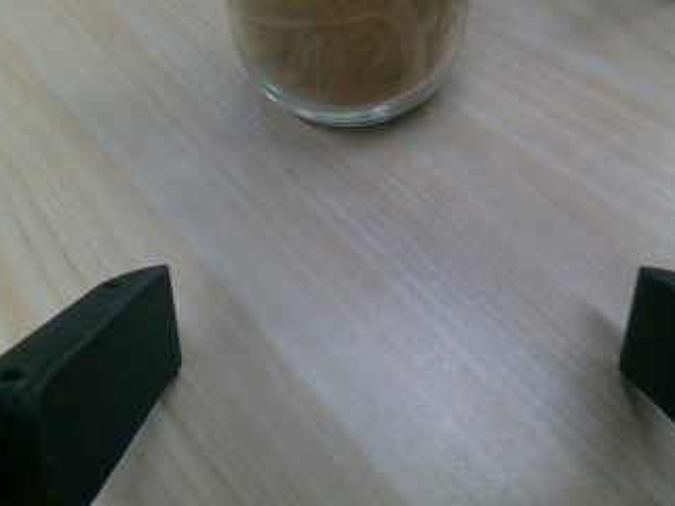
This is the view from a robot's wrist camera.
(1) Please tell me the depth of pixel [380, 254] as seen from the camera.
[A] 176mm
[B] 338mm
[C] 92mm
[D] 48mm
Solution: C
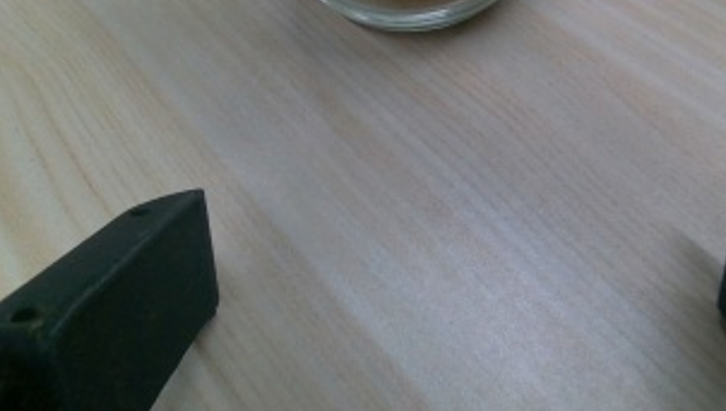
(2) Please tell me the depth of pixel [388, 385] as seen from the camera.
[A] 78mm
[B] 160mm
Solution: A
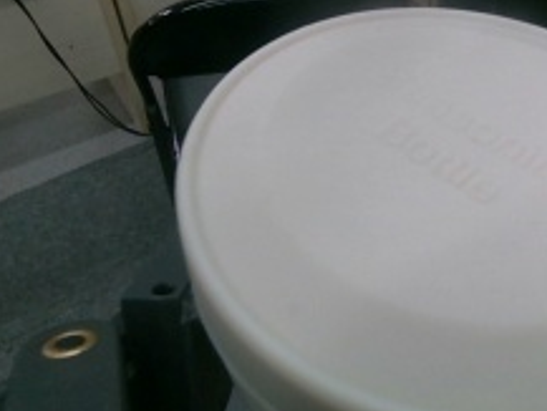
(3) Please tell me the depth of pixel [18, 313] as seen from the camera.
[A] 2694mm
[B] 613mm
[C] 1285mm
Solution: C
